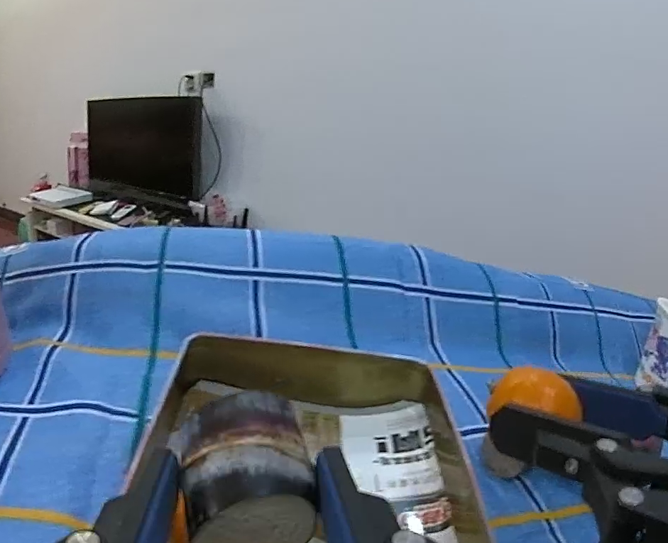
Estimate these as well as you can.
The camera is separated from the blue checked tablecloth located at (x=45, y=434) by 0.191 meters.
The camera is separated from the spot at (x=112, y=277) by 0.320 meters.
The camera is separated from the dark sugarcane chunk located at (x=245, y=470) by 0.095 meters.
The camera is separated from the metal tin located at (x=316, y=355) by 0.255 meters.
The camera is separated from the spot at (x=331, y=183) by 1.555 meters.
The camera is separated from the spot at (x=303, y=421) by 0.254 meters.
